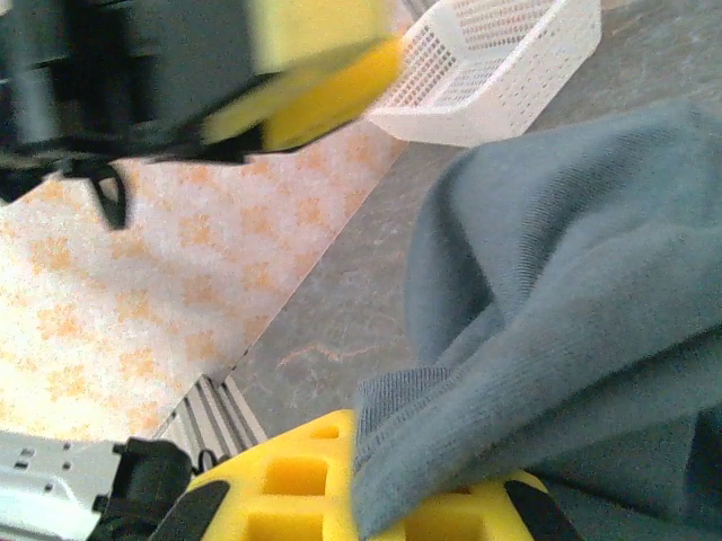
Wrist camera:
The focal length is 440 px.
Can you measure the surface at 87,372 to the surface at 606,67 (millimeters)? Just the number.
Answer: 800
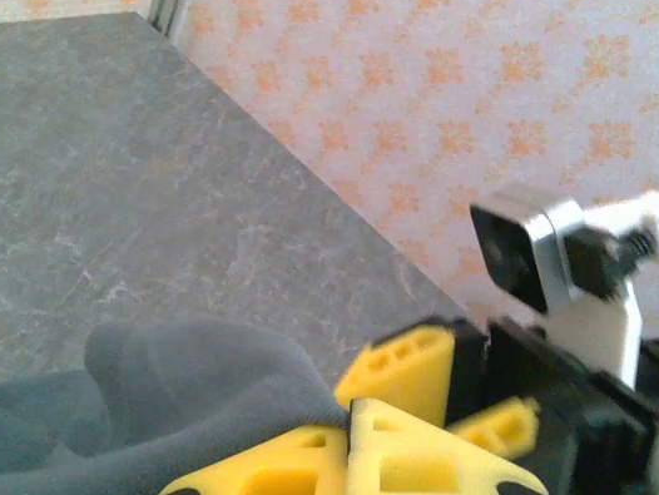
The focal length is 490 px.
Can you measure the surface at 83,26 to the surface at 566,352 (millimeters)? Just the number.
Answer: 727
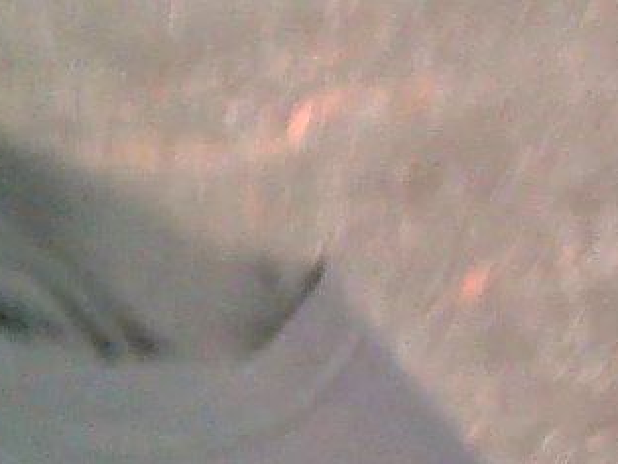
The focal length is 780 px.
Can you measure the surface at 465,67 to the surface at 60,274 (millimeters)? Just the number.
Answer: 233
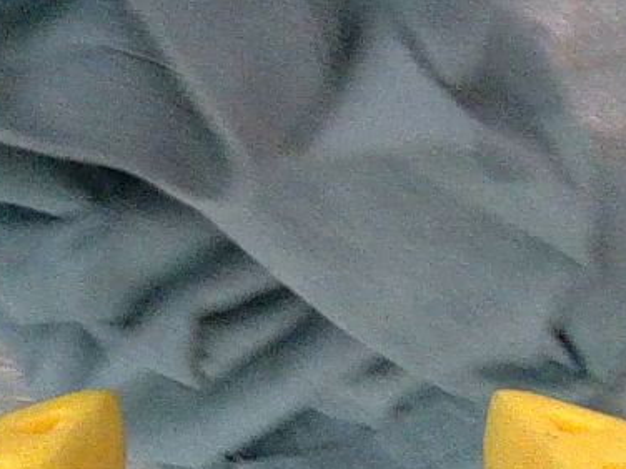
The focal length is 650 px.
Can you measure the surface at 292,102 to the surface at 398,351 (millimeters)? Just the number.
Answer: 81
